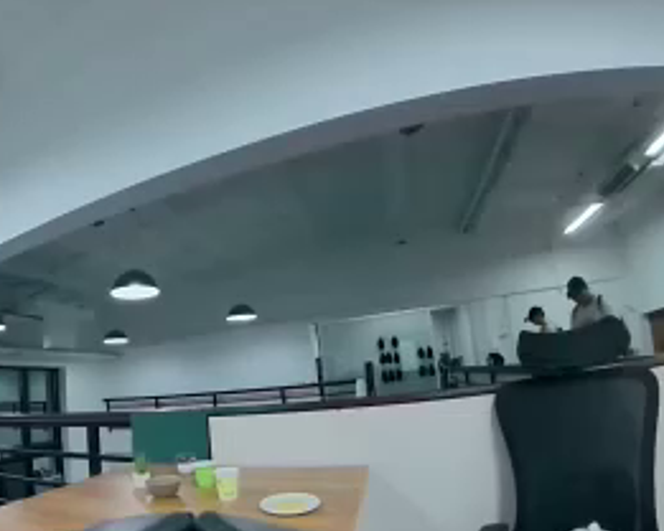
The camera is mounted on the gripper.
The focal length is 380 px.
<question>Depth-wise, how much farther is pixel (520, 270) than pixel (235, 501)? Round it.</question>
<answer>about 5.1 m</answer>
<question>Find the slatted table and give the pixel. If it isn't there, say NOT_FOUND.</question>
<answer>NOT_FOUND</answer>
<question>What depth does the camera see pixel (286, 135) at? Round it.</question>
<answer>about 1.7 m</answer>
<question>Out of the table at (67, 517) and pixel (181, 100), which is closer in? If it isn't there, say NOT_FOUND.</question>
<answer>the table at (67, 517)</answer>
